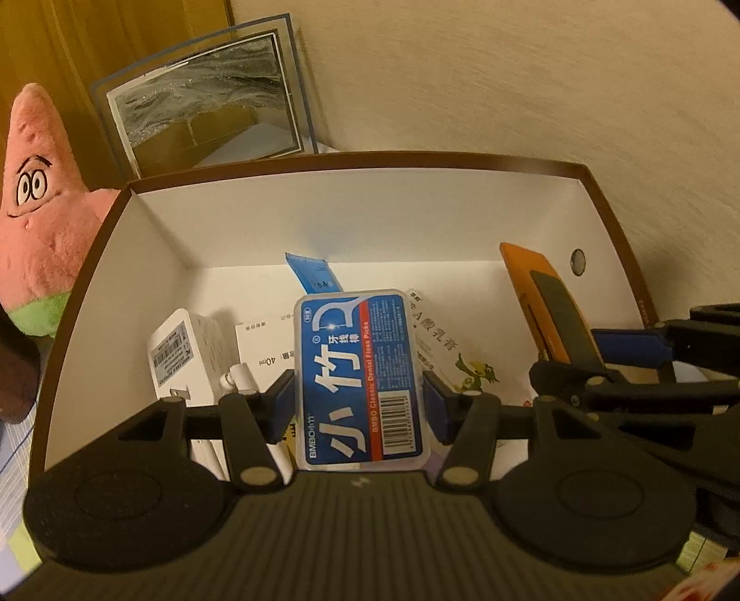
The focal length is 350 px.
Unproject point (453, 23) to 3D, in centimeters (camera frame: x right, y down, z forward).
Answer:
(7.1, -20.5, 19.5)

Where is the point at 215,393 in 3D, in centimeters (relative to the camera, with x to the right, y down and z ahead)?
(-9.0, 6.2, 19.7)

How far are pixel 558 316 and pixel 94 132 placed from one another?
44.2cm

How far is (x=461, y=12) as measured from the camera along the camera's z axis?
18.4cm

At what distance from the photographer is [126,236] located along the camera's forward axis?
21.0 cm

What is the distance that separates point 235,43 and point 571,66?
29.6 cm

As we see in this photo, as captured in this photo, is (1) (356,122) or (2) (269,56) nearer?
(2) (269,56)

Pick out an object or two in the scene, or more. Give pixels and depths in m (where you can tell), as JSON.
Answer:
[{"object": "open cardboard box", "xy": [352, 162], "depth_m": 0.206}, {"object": "white charger", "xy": [181, 352], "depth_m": 0.212}, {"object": "white carton", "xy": [264, 342], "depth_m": 0.225}, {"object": "blue dental floss pick box", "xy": [361, 370], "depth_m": 0.140}, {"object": "pink star plush", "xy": [37, 208]}]

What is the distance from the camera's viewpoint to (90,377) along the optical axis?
167mm

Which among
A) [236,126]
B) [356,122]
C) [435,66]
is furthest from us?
[356,122]

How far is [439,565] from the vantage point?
0.038 m

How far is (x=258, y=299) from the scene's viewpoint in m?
0.286

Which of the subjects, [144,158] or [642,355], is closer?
[642,355]

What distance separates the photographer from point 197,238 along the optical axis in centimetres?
26.7

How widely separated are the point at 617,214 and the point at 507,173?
0.112 metres

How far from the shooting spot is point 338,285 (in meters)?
0.285

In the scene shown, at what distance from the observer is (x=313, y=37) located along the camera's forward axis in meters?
0.283

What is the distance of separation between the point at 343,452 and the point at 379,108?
31.1 centimetres
